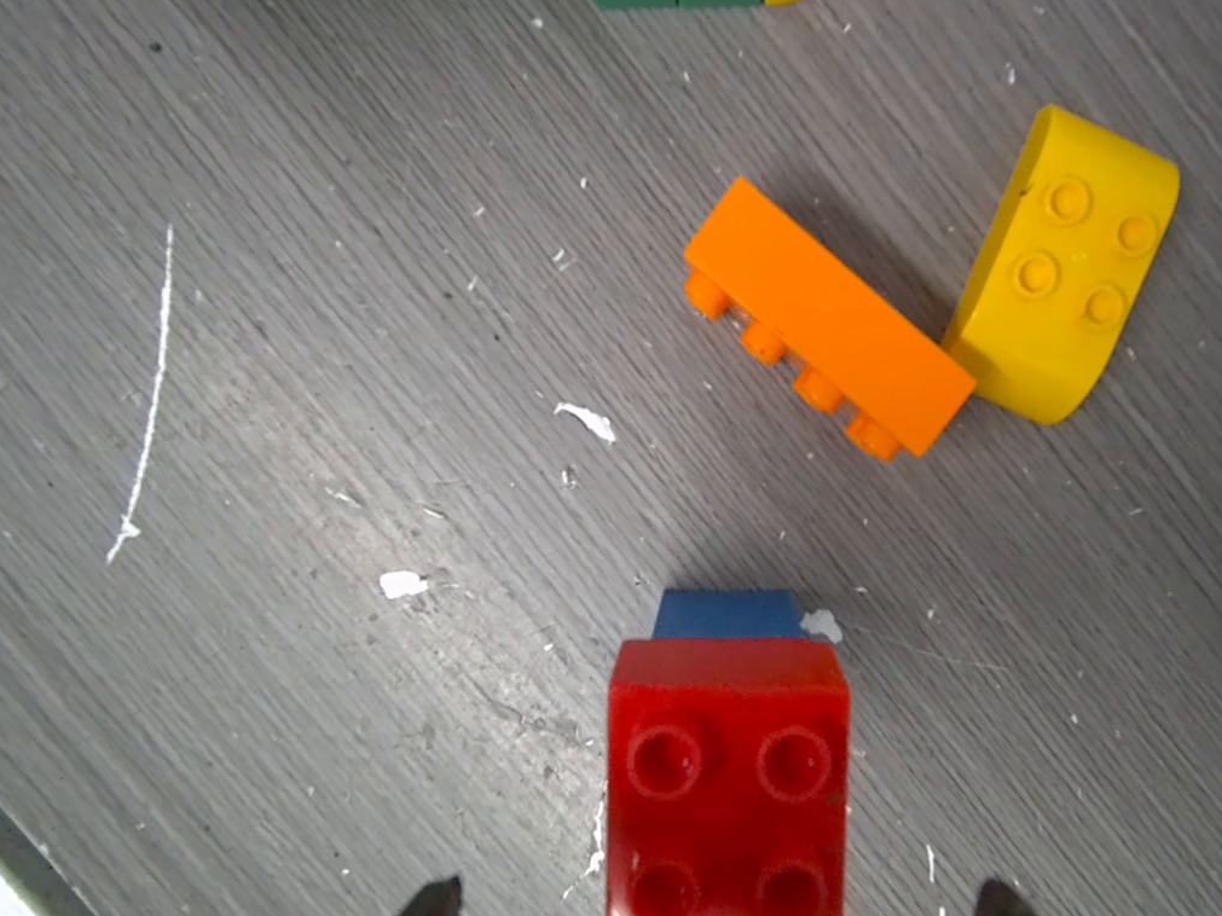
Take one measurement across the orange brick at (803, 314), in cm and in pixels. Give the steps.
Physical span: about 6.2 cm
Edges: (702, 228), (942, 432)
Apparent span = sqrt((942 - 702)^2 + (432 - 228)^2) = 315 px
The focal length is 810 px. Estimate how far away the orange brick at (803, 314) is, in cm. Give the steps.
Distance from the camera = focal length * physical span / apparent span = 810 * 6.2 / 315 = 15.9 cm
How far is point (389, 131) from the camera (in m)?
0.192
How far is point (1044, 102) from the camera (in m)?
0.191
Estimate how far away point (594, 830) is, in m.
0.205
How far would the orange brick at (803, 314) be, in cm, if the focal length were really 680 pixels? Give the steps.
Distance from the camera = focal length * physical span / apparent span = 680 * 6.2 / 315 = 13.4 cm
